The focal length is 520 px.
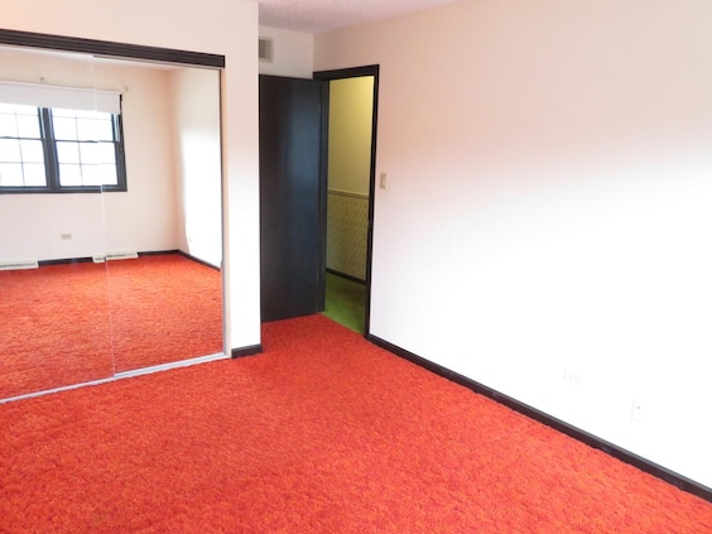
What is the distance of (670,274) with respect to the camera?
2459 mm

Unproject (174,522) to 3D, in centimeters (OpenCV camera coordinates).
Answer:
(-77, 108, 216)

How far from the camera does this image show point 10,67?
9.56 feet

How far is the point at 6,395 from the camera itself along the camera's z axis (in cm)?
316

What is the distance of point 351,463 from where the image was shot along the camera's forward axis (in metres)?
2.62

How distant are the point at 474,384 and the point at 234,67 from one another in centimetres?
267

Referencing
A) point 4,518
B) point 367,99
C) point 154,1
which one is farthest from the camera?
point 367,99

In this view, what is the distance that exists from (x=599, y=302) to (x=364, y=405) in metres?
1.48

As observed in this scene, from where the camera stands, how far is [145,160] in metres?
3.43

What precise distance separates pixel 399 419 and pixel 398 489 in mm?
653

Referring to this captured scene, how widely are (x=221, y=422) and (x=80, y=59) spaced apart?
230cm

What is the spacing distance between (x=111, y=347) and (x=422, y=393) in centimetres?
216

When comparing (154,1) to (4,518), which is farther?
(154,1)

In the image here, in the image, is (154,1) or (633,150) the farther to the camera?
(154,1)

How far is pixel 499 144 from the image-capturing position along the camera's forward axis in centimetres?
316

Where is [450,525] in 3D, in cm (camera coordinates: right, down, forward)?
(40, 110, 220)

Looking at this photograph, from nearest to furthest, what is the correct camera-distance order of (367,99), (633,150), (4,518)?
1. (4,518)
2. (633,150)
3. (367,99)

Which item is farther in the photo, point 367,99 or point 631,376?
point 367,99

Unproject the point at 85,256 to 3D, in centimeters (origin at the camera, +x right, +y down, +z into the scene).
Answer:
(-181, -7, 344)

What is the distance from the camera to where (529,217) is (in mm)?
3035

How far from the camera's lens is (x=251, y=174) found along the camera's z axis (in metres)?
3.73

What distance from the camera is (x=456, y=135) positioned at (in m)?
3.42

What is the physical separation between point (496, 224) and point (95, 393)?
2750 millimetres
